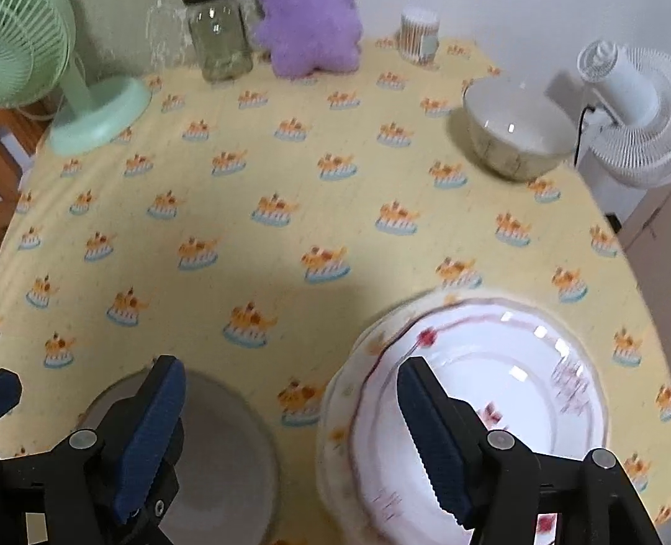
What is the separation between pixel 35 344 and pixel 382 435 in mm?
318

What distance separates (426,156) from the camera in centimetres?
38.2

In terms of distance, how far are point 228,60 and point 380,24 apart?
0.250m

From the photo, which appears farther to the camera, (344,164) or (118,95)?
(118,95)

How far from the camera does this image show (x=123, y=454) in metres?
0.064

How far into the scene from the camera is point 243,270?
1.037 ft

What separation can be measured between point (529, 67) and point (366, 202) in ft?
1.789

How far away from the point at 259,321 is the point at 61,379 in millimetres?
188

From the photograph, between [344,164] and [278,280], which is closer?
[278,280]

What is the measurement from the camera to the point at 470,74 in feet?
1.539

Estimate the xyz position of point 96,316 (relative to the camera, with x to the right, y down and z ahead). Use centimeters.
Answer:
(-21.2, 4.1, 29.3)

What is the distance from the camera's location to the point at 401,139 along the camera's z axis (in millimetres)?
396

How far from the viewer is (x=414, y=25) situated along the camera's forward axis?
0.436 meters

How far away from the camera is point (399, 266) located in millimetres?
317

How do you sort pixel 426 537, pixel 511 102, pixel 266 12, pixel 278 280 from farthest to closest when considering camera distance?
pixel 266 12
pixel 511 102
pixel 278 280
pixel 426 537

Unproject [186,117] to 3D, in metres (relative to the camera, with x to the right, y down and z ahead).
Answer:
(-0.184, -0.197, 0.428)

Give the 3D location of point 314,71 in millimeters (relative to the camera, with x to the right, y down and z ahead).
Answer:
(-23, -272, 469)

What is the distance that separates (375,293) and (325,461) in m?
0.141

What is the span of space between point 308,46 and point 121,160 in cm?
27.2

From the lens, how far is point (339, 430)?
8.45 inches

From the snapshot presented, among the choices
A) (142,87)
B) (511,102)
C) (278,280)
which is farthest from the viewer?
(142,87)

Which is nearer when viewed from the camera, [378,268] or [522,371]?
[522,371]

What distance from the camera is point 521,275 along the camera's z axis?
0.311 meters
